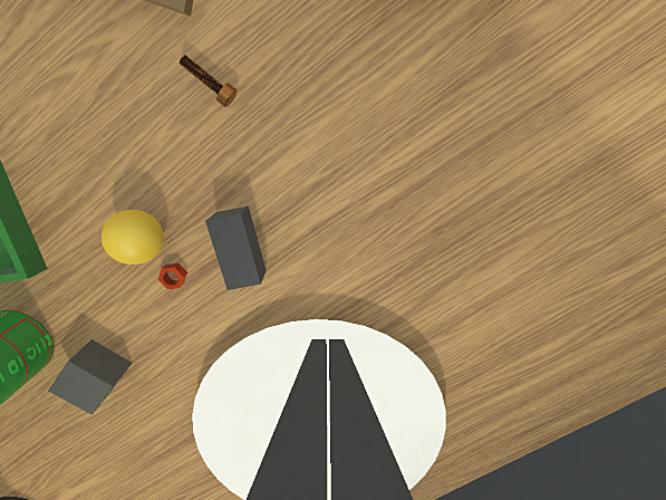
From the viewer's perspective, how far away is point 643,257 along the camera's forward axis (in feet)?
1.052

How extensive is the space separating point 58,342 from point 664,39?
1.809 feet

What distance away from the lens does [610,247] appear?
31.7 centimetres

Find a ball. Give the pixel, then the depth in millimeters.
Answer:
(132,237), 268 millimeters

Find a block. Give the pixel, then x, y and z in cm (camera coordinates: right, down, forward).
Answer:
[237,248], at (-7.4, -0.1, 28.4)

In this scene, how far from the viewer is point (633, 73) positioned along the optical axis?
273 millimetres

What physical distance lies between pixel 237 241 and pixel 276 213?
42 millimetres

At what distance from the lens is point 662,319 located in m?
0.341

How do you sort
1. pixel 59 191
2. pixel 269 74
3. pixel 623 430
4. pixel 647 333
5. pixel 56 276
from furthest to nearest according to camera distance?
1. pixel 623 430
2. pixel 647 333
3. pixel 56 276
4. pixel 59 191
5. pixel 269 74

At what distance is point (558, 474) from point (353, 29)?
1.944ft

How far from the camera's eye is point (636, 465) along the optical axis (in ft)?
1.492

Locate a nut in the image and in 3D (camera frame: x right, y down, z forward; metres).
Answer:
(170, 281), at (-0.141, 0.028, 0.317)

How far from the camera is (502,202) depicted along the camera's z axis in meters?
0.304

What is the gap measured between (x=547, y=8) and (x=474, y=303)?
229 millimetres

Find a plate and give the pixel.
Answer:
[266,382]

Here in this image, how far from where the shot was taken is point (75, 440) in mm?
379

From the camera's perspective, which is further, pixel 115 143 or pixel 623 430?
pixel 623 430

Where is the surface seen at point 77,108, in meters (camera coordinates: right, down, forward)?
(-0.191, -0.106, 0.277)

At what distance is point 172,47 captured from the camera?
264mm

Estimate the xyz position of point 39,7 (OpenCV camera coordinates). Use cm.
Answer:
(-20.3, -16.7, 25.5)

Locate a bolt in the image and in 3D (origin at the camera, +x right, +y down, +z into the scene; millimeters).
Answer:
[210,82], at (-87, -119, 262)

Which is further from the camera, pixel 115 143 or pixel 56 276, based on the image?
pixel 56 276
